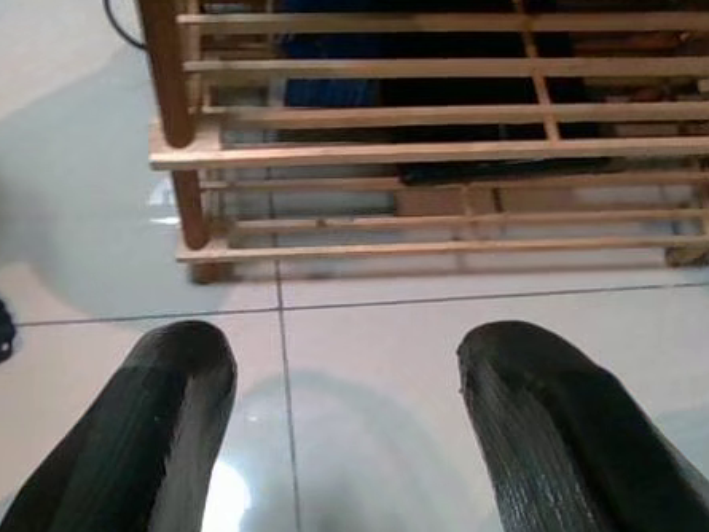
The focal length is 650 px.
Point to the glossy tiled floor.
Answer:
(74, 238)

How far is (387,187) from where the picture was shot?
806mm

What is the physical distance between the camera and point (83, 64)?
0.812 meters

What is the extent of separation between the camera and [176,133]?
487 mm

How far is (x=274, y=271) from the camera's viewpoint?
2.463ft

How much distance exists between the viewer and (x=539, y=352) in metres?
0.084

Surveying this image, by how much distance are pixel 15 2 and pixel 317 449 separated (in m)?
0.692

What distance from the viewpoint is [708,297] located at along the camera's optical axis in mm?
825

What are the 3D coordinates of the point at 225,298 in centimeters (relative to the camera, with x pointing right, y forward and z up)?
(-14.6, 72.5, -3.7)

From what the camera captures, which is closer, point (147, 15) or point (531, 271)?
point (147, 15)

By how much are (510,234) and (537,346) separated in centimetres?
75.2

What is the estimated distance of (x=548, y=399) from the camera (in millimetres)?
75

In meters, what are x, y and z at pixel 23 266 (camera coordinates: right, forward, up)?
(-0.382, 0.718, -0.001)

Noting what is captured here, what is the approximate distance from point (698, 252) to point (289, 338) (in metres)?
0.525

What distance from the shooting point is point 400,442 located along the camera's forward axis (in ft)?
2.300

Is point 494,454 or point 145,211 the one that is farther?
point 145,211

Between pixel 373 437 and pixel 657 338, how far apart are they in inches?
14.27

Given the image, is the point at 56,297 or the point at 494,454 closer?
the point at 494,454
